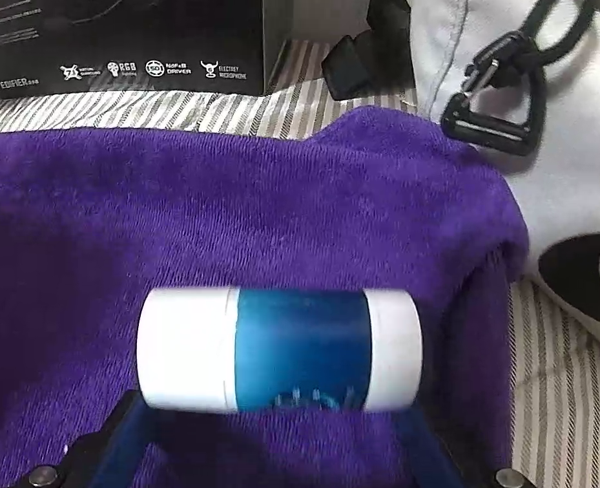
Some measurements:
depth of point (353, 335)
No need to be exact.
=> About 10 cm.
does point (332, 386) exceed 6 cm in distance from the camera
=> Yes.
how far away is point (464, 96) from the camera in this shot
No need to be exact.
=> About 10 cm.
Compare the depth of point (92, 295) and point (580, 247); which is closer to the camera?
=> Point (580, 247).
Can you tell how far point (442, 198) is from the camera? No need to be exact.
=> About 13 cm.
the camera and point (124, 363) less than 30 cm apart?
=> Yes.
